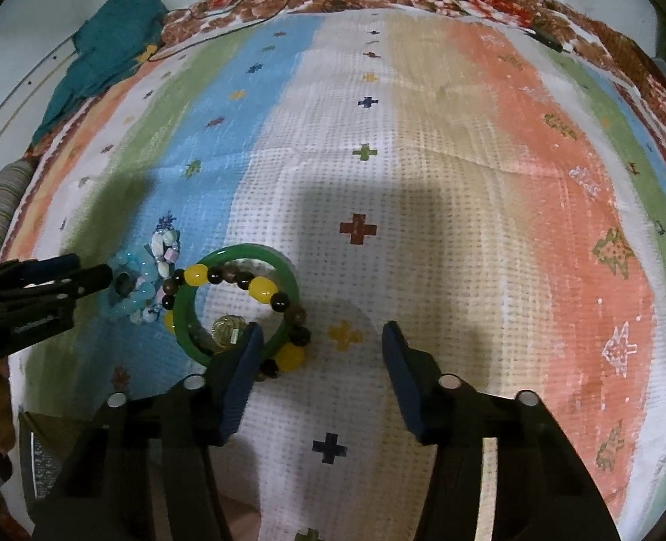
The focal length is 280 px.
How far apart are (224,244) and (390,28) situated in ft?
1.272

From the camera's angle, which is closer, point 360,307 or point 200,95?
point 360,307

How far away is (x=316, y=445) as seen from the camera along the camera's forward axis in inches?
4.41

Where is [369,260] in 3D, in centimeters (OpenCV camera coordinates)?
(1.9, -0.5, 14.4)

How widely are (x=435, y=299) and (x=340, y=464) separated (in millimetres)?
93

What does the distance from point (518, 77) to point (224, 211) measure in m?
0.347

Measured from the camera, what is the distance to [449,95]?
197 millimetres

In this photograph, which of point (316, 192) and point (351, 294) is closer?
point (351, 294)

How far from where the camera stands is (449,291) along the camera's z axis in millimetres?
132

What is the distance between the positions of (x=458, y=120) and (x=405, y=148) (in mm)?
62

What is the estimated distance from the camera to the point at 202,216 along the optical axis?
17.4cm

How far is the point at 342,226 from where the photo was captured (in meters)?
0.154

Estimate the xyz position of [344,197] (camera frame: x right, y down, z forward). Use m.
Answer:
(0.007, -0.043, 0.161)

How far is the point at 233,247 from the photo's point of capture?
0.155 meters

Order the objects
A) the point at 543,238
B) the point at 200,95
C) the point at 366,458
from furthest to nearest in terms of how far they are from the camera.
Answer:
1. the point at 200,95
2. the point at 543,238
3. the point at 366,458

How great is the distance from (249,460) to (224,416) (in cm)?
7.2

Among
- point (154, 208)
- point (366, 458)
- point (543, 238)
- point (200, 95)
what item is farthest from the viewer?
point (200, 95)

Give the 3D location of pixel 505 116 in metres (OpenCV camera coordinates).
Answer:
(0.152, -0.132, 0.179)

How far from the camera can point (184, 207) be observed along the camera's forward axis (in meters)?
0.181

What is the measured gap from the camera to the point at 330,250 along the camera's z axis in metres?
0.149

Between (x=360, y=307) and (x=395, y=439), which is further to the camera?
(x=360, y=307)

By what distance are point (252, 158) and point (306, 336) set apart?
0.453 feet

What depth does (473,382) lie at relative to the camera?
114 mm
